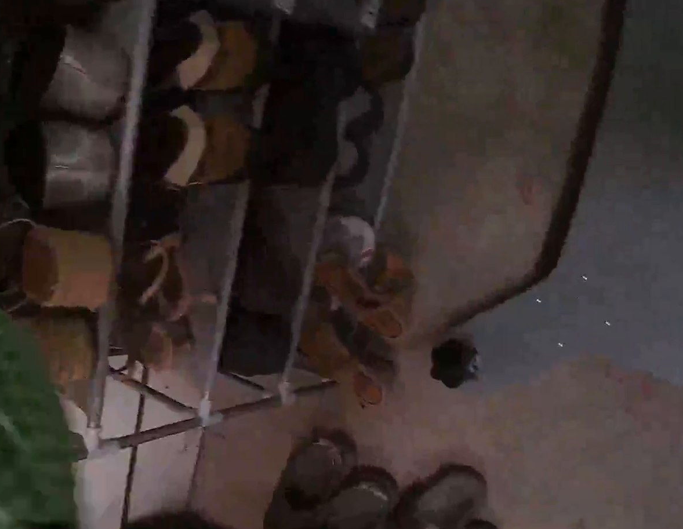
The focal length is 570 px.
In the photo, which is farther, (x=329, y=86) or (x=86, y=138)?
(x=329, y=86)

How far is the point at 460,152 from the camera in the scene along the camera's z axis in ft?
2.87

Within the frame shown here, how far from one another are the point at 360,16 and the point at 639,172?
1.165 feet

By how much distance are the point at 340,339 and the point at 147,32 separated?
1.883ft

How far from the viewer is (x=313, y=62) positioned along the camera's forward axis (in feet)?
2.23

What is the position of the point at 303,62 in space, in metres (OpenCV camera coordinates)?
(-0.038, -0.227, 0.672)

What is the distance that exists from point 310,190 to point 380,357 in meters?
0.30

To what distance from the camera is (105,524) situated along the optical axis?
90.9 cm

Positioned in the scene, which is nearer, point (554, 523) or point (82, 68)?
point (82, 68)

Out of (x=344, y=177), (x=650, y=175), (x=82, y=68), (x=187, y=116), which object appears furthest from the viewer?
(x=344, y=177)

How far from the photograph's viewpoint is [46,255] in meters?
0.42

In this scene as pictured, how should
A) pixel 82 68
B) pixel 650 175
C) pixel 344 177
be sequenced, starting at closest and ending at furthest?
pixel 82 68, pixel 650 175, pixel 344 177

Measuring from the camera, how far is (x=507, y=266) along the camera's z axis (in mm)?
835

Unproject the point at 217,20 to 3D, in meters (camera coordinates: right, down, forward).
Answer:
(-0.111, -0.235, 0.555)

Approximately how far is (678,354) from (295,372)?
0.53m

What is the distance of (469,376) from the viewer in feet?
2.26

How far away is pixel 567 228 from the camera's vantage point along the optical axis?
80.0cm

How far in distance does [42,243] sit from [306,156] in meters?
0.36

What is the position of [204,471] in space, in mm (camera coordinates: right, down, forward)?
(-263, 421, 1103)

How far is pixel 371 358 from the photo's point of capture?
907mm

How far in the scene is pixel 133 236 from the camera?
1.872 feet

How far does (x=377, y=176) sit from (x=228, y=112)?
368 mm

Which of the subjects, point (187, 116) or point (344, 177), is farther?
point (344, 177)
